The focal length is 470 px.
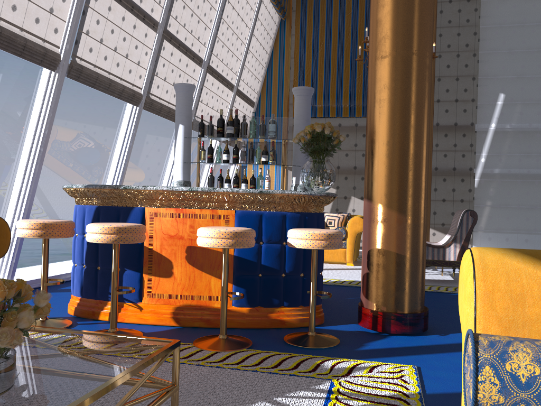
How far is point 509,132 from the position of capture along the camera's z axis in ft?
29.8

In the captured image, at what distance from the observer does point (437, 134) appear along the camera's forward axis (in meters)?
9.51

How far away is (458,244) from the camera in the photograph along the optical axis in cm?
605

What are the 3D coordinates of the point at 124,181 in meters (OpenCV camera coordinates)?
(-9.20, -1.59, 27.70)

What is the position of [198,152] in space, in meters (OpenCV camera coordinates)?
(-0.85, -0.57, 4.82)

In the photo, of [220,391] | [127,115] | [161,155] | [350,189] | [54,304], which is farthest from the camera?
[161,155]

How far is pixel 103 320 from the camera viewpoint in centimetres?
366

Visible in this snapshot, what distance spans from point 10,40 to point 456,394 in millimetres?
4170

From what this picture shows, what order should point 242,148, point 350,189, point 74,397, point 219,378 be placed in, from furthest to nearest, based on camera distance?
point 350,189
point 242,148
point 74,397
point 219,378

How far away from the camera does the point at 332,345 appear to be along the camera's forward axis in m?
3.16

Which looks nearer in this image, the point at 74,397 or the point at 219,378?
the point at 219,378

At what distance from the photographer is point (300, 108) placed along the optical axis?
4.87 m

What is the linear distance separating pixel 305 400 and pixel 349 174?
7.92 m

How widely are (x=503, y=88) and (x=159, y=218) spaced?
7.97m

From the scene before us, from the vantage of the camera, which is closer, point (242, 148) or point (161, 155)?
point (242, 148)

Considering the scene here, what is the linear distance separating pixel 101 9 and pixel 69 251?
23603 mm

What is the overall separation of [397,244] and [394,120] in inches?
36.7

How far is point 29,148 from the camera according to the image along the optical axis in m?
4.53

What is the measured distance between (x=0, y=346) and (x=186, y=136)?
12.3 ft

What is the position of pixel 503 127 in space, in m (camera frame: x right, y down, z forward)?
(4.32, -1.56, 9.09)

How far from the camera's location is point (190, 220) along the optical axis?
3.59m

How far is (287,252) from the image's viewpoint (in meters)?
3.63

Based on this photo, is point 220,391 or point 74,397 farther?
point 74,397
